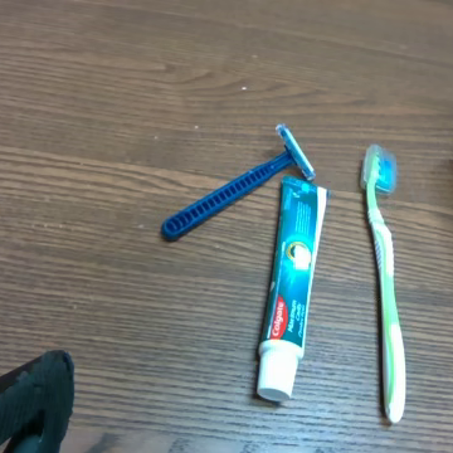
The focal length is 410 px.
Operator: Suppose another picture is butted against this photo's right edge. Is the toothpaste tube near [302, 194] nearer that shared border than the opposite edge?
Robot: yes
Operator: Sweeping your eyes across the image from left to right, which do you reach first, the blue razor near [218, 200] or the green toothbrush near [380, 178]?
Robot: the blue razor
Operator: If objects are stored in an array ordered by image column, with index 0 at the left, which gets the last index: the green toothbrush near [380, 178] or the blue razor near [218, 200]?
Robot: the green toothbrush
